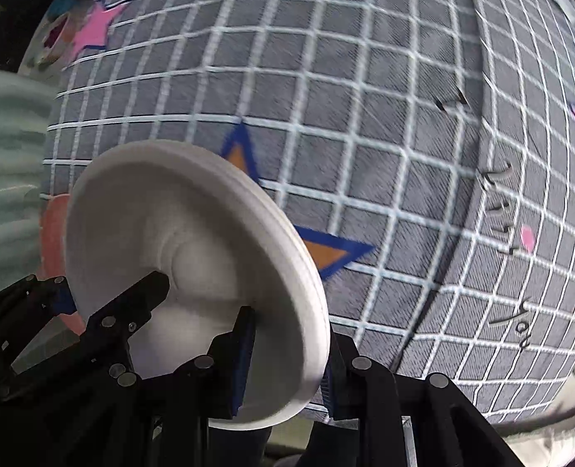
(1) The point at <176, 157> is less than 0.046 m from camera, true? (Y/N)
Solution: N
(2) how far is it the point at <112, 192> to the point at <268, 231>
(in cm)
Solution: Somewhere around 7.8 cm.
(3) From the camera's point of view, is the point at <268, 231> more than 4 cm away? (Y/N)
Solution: Y
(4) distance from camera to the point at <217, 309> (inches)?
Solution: Close to 4.7 in.
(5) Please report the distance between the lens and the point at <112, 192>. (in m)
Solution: Somewhere near 0.096 m.
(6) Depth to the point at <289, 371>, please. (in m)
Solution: Roughly 0.090 m.
